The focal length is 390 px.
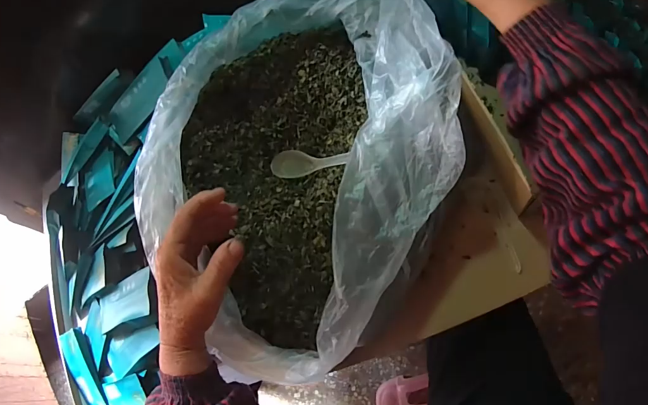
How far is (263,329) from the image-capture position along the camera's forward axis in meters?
0.368

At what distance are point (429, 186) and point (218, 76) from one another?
0.296 metres

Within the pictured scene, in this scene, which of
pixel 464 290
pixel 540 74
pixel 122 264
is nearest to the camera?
pixel 540 74

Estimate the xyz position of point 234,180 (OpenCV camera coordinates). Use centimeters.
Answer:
(-10.7, -2.6, 45.8)

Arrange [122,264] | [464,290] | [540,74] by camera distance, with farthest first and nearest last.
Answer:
[122,264]
[464,290]
[540,74]

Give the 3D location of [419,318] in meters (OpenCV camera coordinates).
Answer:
(0.096, 0.119, 0.378)

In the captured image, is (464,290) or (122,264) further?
(122,264)

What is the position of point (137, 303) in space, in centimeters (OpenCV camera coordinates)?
(-21.2, 10.6, 38.6)

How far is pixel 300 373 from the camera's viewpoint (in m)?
0.336

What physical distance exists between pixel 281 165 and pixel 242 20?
174mm

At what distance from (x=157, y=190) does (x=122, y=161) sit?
20.1 cm

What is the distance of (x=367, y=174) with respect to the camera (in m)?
0.345

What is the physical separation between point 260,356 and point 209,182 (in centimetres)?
20.6

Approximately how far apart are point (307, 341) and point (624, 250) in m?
0.283

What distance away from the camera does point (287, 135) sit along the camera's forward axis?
1.520ft

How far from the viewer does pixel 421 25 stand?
29.9cm

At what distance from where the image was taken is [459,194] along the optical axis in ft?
1.375

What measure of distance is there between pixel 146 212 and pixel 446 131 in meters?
0.317

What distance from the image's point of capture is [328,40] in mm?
403

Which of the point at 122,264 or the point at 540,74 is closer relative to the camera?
the point at 540,74

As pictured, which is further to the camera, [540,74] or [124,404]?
[124,404]

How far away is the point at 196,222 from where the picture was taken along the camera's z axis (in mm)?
325

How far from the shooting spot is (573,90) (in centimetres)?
21.0
